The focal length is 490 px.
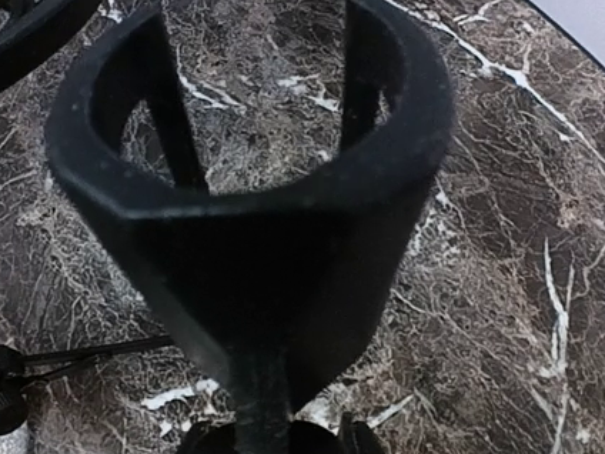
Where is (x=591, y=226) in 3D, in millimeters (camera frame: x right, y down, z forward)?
(181, 2, 270)

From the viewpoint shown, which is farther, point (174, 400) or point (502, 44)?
point (502, 44)

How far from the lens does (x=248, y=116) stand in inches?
11.71

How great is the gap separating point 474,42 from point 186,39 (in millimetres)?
217

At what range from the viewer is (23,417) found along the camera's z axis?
0.168 metres

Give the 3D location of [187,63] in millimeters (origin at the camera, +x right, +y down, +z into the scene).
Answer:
(-79, -112, 317)

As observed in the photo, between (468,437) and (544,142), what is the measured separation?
196 mm

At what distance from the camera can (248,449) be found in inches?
2.47

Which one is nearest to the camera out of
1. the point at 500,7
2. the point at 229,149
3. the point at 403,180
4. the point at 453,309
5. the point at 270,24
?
the point at 403,180

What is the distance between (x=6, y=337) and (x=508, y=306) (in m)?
0.271

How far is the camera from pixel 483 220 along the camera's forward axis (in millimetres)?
270

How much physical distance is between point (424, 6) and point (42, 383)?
372mm

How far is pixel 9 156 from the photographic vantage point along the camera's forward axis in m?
0.278

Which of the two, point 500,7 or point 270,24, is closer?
point 270,24

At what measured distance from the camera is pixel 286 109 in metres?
0.301

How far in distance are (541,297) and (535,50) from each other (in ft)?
0.675

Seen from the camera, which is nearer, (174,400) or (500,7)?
(174,400)

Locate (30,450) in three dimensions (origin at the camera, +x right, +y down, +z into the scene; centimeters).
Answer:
(-13.3, 11.4, 20.1)

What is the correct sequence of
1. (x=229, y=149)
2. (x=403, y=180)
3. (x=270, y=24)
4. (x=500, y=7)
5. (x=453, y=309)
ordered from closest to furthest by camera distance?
(x=403, y=180) → (x=453, y=309) → (x=229, y=149) → (x=270, y=24) → (x=500, y=7)

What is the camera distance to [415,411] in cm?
22.1

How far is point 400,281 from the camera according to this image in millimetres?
251

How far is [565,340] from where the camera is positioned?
0.782ft

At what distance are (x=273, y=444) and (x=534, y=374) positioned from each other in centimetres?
21.5
